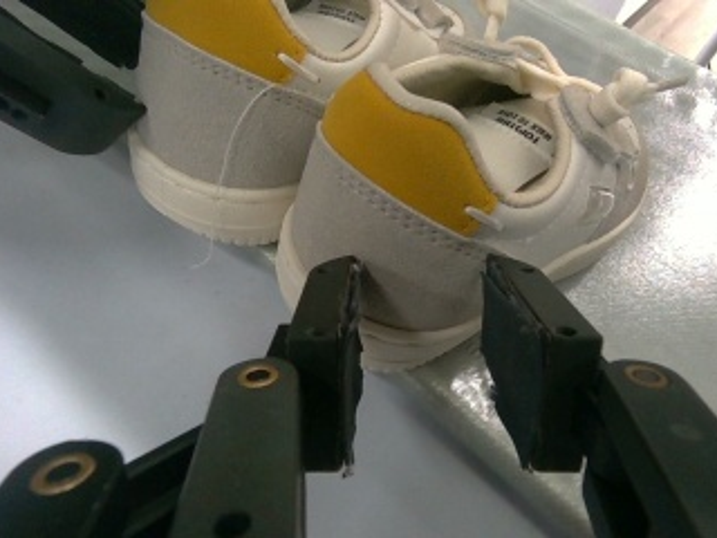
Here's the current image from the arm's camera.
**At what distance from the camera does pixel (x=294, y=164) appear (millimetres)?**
Pixel (x=294, y=164) sits about 137 millimetres away.

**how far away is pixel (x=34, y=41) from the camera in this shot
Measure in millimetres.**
Pixel (x=34, y=41) sits about 110 millimetres away.

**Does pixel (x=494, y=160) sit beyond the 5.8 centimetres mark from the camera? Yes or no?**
yes

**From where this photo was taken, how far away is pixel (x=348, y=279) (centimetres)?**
Depth: 8.9 centimetres.

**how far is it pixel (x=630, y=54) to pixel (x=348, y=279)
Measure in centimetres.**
I'd say 26.5 centimetres.

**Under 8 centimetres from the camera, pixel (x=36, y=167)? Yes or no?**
no

